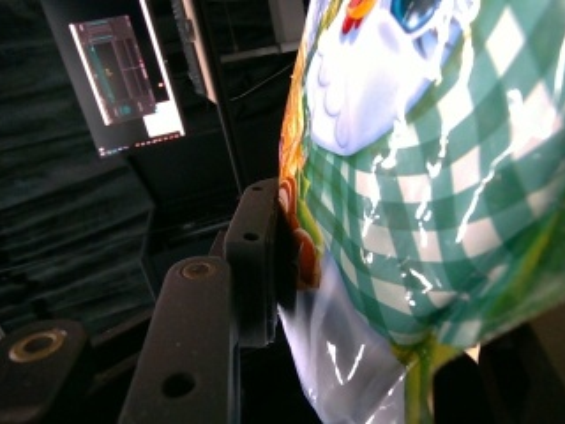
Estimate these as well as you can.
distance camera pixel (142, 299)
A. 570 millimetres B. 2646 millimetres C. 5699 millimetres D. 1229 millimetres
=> B
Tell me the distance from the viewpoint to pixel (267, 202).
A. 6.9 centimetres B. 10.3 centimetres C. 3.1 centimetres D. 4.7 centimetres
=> B
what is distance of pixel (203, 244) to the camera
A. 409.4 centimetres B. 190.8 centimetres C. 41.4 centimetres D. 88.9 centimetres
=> B
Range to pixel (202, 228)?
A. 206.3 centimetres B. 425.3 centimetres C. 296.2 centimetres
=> A
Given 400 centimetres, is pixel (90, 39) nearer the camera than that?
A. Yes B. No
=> A
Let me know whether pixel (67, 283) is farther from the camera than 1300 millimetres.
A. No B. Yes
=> B
